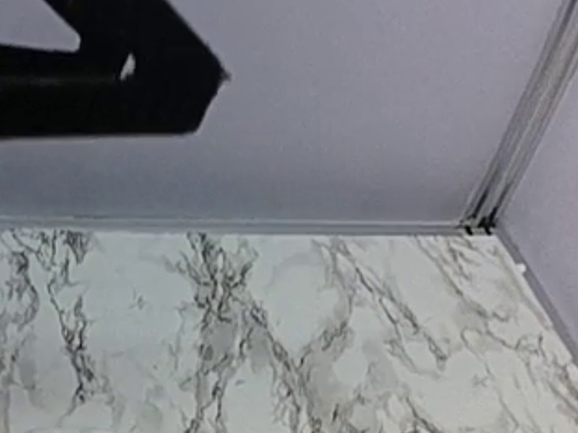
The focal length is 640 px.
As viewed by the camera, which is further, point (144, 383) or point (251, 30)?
point (251, 30)

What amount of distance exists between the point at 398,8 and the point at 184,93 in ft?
1.72

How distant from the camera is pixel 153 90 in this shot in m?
0.11

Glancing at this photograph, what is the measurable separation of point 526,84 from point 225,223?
1.236 feet

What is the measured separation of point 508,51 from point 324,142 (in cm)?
22.8

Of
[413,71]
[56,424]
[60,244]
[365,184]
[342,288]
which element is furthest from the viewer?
[365,184]

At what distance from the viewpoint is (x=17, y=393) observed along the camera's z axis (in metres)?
0.42

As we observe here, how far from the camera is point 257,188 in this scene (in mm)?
678

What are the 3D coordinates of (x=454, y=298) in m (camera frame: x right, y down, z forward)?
(0.167, 0.081, 0.629)

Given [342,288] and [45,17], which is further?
[342,288]

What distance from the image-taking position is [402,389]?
52.1cm

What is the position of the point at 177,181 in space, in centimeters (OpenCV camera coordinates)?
(-11.3, -3.6, 64.5)

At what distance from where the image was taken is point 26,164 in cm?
57.9

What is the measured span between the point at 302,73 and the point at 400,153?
0.16 metres

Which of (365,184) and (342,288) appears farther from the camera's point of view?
(365,184)

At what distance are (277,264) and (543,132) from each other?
1.161 ft

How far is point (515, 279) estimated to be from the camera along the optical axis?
677mm

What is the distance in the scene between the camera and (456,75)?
657mm

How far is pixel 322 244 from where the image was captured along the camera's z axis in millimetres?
637

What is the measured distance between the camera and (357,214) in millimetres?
747

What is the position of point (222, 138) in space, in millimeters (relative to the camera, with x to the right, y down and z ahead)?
(-65, -77, 626)

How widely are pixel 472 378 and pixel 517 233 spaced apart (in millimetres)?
254

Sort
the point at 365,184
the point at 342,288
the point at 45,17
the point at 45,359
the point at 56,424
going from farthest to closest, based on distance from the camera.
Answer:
the point at 365,184
the point at 342,288
the point at 45,17
the point at 45,359
the point at 56,424
